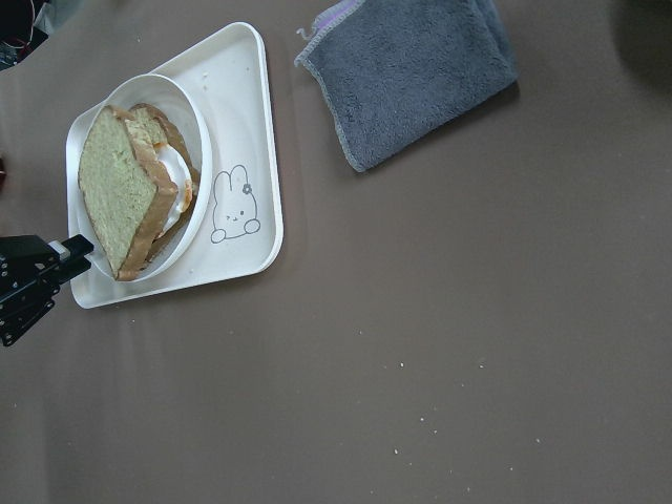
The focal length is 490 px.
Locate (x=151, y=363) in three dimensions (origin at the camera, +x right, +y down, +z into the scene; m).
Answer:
(-0.183, 0.112, 0.478)

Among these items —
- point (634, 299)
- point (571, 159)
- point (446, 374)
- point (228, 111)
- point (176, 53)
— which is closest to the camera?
point (634, 299)

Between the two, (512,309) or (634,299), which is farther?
(512,309)

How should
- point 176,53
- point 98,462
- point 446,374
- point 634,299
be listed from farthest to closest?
1. point 98,462
2. point 176,53
3. point 446,374
4. point 634,299

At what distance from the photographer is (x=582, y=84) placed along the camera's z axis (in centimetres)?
27.7

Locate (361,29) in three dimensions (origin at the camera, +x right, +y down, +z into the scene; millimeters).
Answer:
(18, -160, 351)

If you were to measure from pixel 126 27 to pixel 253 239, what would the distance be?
1.033 ft

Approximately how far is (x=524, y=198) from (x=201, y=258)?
11.19 inches

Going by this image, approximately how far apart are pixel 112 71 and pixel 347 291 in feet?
1.301

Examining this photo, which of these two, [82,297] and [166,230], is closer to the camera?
[166,230]

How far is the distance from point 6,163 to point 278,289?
1.747ft

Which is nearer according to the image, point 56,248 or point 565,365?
point 565,365

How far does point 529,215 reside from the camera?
289 millimetres

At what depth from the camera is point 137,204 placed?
41.8cm

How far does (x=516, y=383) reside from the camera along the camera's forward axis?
0.287 meters

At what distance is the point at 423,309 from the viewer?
0.323 meters

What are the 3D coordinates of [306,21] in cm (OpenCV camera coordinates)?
(-2.5, -18.5, 39.3)

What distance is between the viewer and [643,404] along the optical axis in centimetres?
25.1

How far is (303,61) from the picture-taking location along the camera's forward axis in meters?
0.375

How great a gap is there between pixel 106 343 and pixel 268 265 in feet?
0.826

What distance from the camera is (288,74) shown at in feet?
1.314

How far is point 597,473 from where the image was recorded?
0.856 feet

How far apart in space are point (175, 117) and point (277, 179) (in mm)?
157
